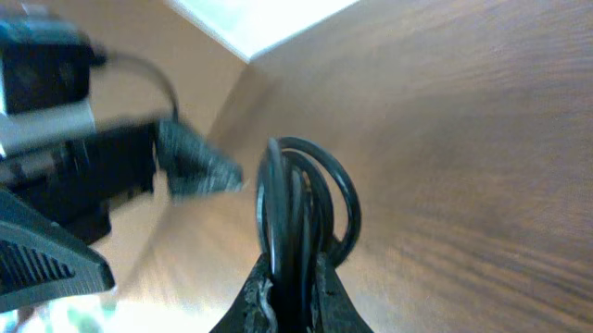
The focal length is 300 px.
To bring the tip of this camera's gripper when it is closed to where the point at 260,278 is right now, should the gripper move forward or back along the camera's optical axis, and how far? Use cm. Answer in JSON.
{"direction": "back", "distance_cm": 2.0}

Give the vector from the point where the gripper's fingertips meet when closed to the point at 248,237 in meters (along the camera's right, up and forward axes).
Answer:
(-0.067, -0.073, 0.355)

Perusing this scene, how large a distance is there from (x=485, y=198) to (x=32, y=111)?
29.7 cm

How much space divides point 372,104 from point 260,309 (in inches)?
13.76

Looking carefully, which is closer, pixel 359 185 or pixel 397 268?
pixel 397 268

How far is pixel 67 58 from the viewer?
16.4 cm

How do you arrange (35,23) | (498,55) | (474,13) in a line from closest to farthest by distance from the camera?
(35,23)
(498,55)
(474,13)

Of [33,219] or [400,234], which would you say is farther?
[400,234]

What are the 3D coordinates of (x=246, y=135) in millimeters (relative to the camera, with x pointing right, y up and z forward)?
(-103, 65, 660)

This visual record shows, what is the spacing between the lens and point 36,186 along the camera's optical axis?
0.559 feet

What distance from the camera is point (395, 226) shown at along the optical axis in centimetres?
26.9

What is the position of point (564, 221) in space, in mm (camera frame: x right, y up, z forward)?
(164, -34, 180)

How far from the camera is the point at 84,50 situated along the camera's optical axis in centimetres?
17.0

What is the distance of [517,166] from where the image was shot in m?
0.215

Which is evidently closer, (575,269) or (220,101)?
(575,269)

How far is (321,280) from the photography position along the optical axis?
0.074m

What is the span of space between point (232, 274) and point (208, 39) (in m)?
0.746

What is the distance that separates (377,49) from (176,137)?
0.331 meters

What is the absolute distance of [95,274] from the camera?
0.392 feet

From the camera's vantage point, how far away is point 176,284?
567 mm

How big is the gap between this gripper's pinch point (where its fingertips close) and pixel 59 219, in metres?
0.162

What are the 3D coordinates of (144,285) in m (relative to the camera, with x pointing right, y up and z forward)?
(-0.355, -0.285, 0.707)

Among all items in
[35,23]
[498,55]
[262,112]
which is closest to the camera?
[35,23]

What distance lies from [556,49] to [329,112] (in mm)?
263

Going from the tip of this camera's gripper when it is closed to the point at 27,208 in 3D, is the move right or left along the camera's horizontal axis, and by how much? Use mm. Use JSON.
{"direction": "left", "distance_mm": 112}

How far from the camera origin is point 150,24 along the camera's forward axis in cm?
83.4

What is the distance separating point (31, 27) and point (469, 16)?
376mm
